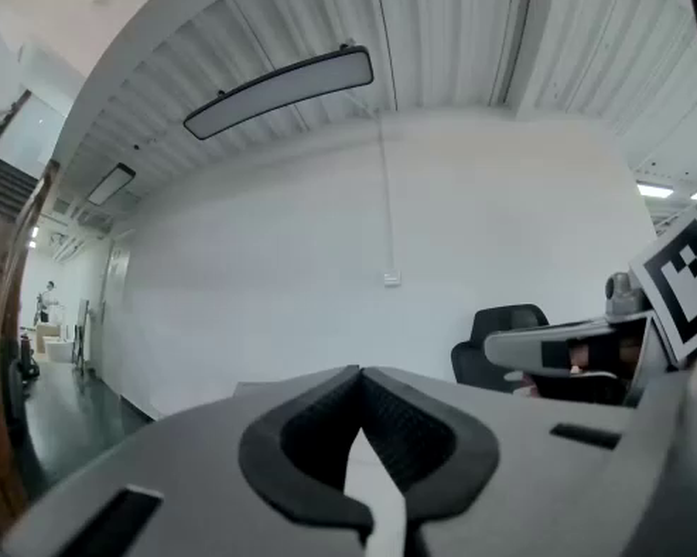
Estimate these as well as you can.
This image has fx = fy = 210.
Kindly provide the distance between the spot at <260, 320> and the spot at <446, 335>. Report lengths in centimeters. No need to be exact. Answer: 108 cm
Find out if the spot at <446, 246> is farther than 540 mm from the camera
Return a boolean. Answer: True
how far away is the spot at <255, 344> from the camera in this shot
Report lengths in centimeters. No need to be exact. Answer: 126 cm
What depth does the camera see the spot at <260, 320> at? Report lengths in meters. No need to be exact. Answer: 1.29 m
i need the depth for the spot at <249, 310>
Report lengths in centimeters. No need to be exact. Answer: 133 cm
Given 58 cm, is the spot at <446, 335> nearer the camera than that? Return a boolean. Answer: False
